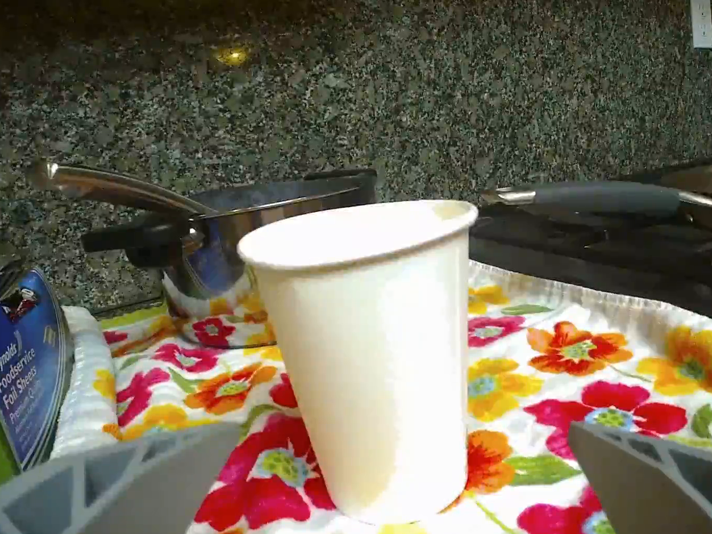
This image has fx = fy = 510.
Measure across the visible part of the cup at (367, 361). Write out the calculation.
Real size ~ 12.5 cm
Opposite edges: (355, 207), (380, 523)
Apparent size = sqrt((380 - 355)**2 + (523 - 207)**2) = 317 px
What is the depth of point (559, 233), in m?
0.502
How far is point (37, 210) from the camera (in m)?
0.502
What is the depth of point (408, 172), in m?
0.696
